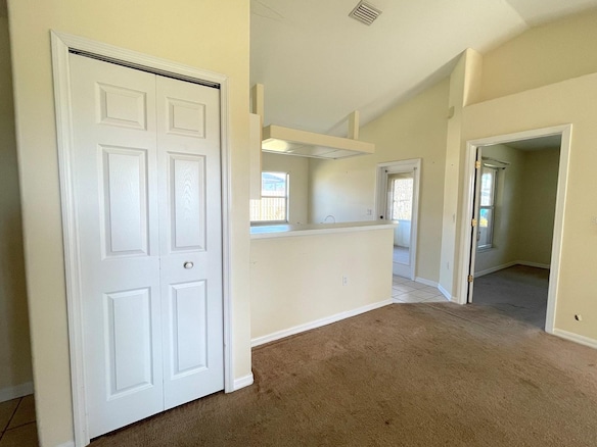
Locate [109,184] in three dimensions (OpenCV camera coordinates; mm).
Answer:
(-978, -205, 1446)

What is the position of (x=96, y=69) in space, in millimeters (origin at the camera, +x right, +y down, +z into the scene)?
(-999, -763, 1373)

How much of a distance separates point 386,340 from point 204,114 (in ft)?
8.09

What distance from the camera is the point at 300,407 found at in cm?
178

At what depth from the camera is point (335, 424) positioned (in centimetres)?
165

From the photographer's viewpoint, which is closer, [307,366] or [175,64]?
[175,64]

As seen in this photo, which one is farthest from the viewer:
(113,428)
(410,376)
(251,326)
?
(251,326)

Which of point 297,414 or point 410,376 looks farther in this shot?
point 410,376

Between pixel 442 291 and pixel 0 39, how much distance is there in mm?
4976

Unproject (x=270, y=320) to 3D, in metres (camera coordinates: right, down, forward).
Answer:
(-0.26, 0.92, 2.62)

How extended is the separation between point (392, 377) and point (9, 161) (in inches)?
116

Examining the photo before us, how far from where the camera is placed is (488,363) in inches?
88.7

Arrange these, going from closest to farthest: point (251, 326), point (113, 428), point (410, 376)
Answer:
point (113, 428)
point (410, 376)
point (251, 326)

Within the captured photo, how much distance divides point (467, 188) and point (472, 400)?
2417mm

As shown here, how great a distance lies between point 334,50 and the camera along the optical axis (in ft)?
9.95

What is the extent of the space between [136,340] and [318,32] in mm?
3054

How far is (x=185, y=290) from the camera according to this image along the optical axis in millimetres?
1699

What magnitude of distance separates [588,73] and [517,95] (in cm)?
56

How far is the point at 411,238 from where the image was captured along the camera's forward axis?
4626 mm

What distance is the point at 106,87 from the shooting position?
1.40m

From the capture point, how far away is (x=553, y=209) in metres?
5.24

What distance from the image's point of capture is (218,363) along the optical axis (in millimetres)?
1865

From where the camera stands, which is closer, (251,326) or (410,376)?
(410,376)
